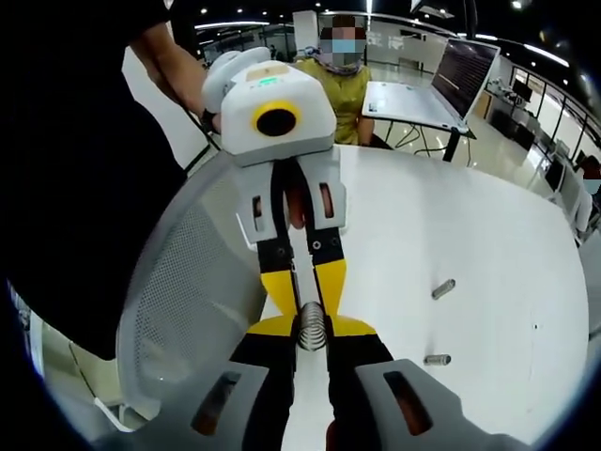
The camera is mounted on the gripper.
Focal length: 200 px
| the spring at (313, 331) camera distance (m) | 0.106 |
| further back: point (374, 318) or point (417, 138) | point (417, 138) |
| nearer item, point (454, 357) vs point (404, 72) | point (454, 357) |
| point (159, 216) depth (from camera) (m) | 0.202 |
